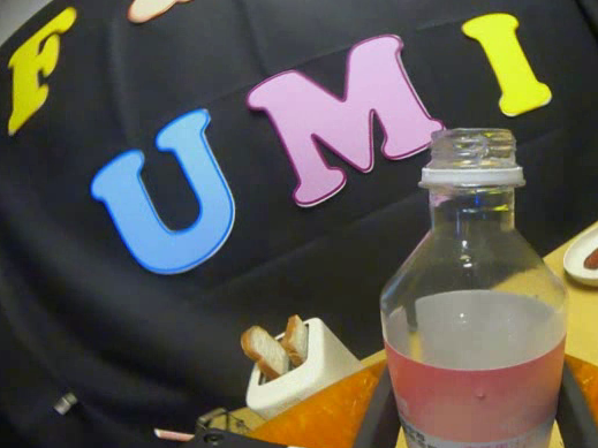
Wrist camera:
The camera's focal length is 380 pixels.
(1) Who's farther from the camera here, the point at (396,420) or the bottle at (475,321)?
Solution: The point at (396,420)
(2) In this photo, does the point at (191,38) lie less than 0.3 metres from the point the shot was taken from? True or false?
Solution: False
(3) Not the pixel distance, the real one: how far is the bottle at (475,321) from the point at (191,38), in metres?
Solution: About 0.85 metres
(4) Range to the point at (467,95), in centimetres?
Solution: About 70 centimetres
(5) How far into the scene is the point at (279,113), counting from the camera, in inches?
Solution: About 28 inches
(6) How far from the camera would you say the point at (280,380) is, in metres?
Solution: About 0.41 metres
